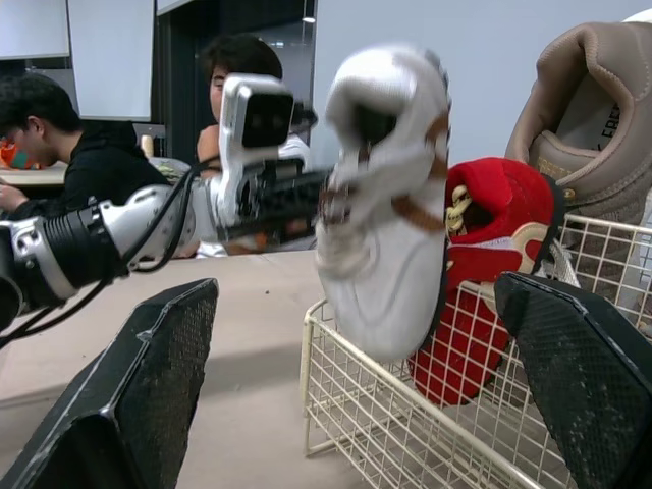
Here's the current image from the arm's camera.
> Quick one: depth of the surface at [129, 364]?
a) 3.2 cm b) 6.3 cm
b)
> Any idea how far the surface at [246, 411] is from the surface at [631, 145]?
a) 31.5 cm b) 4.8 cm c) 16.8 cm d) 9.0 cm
a)
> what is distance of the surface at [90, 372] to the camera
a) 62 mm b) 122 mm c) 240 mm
a)
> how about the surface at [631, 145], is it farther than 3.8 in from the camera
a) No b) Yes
b)
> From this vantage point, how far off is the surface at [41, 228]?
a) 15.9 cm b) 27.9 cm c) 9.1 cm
b)
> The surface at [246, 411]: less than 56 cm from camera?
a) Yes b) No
a)
